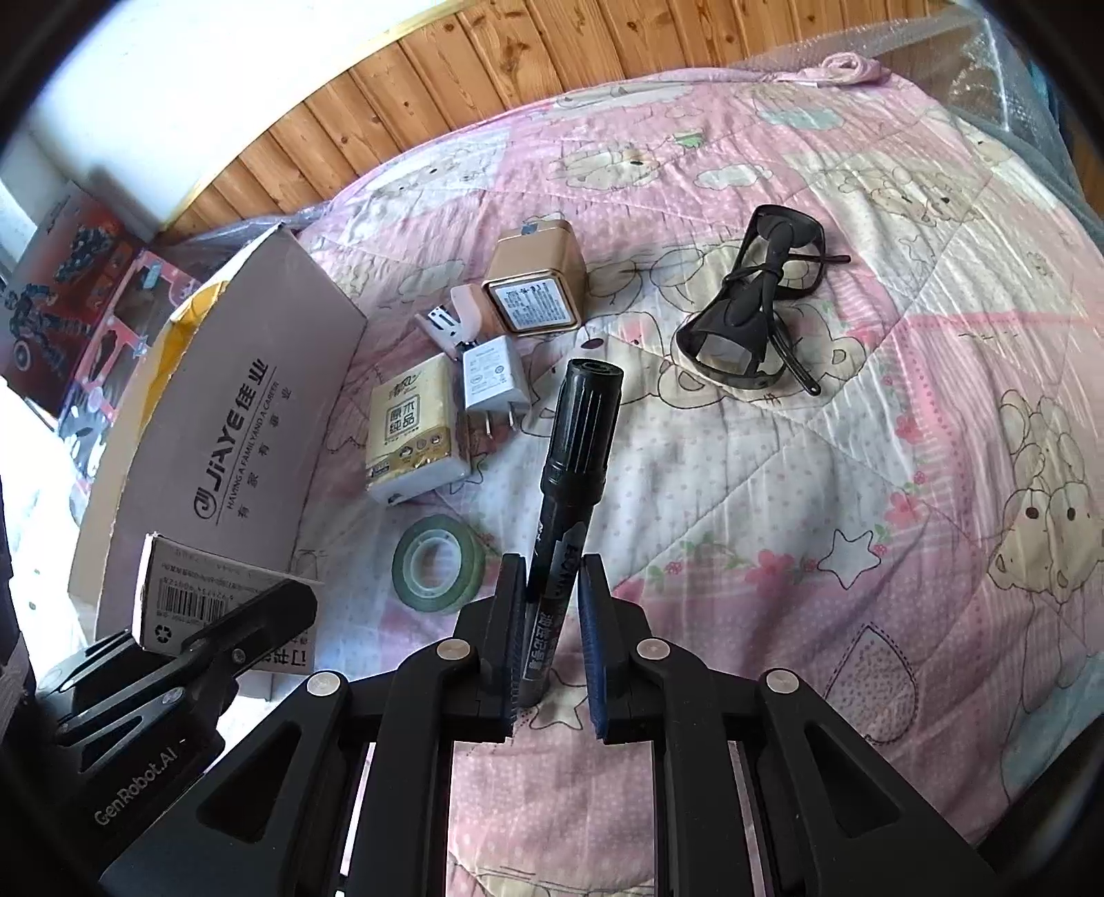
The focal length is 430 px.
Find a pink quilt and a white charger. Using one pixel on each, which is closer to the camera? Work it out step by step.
Pink quilt: at (895, 537), depth: about 12.8 cm
White charger: at (496, 384), depth: about 21.4 cm
Depths: 12.8 < 21.4
Closer to the camera: pink quilt
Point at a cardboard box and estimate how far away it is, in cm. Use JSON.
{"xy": [212, 446], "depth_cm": 18.9}
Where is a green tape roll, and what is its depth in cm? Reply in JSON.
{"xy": [435, 534], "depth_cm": 20.1}
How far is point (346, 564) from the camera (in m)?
0.220
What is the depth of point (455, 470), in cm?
20.6
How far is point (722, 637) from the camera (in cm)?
14.0
